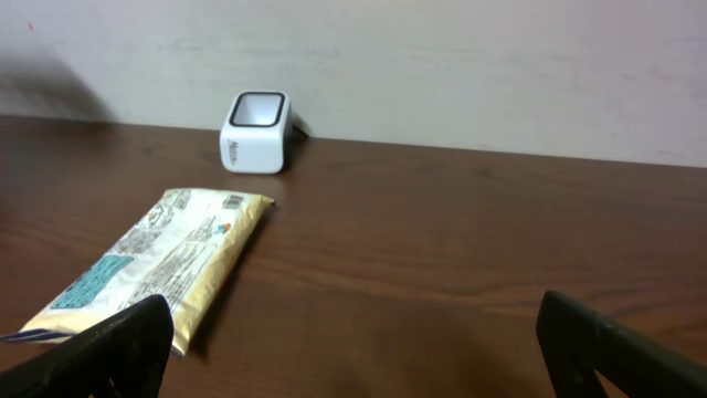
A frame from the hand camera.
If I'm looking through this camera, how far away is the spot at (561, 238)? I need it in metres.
About 0.390 m
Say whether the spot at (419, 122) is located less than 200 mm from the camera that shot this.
No
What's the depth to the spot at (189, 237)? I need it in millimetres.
About 334 mm
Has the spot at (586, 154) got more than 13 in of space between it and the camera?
Yes
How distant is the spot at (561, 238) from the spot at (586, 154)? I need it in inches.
About 10.0 in
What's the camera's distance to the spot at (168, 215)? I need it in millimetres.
About 365 mm
